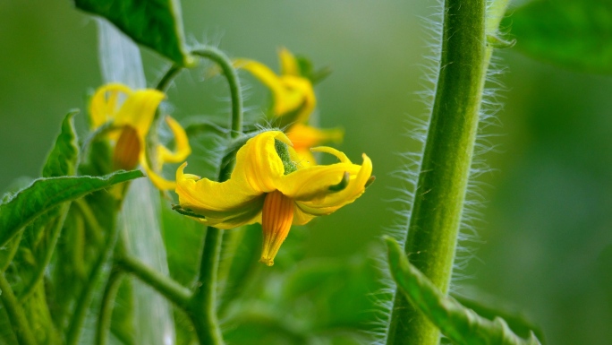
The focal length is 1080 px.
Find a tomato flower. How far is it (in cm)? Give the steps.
Position in the image: (273, 190)
Endpoints: (180, 202), (373, 177)
Span in pixels = sqrt((373 - 180)^2 + (202 - 177)^2) = 195 px
Actual span: about 2.1 cm
Depth = focal length * actual span / span in pixels = 1080 * 2.1 / 195 = 11.6 cm
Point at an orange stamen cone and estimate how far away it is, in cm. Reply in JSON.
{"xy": [275, 224], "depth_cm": 12.1}
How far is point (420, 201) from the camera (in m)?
0.119
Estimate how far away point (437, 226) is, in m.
0.119
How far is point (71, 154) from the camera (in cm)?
12.9
